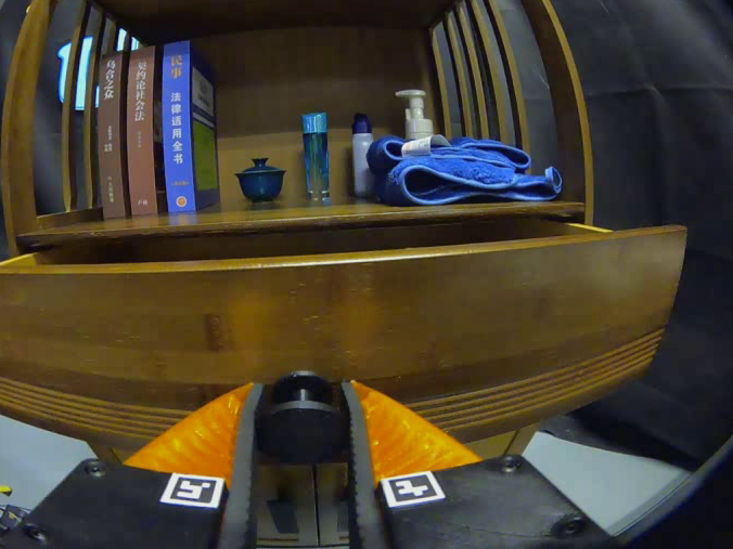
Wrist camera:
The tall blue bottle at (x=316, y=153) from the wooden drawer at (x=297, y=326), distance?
15.7 in
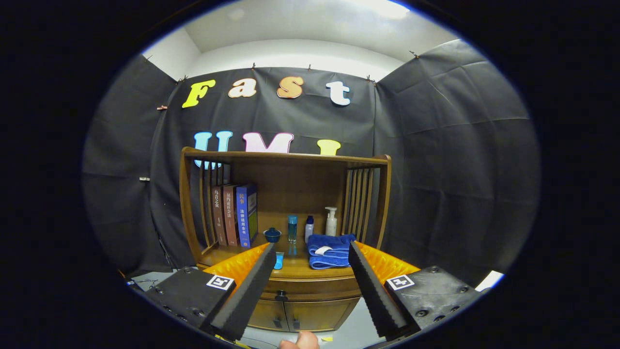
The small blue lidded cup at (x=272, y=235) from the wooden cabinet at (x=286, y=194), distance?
8.5 in
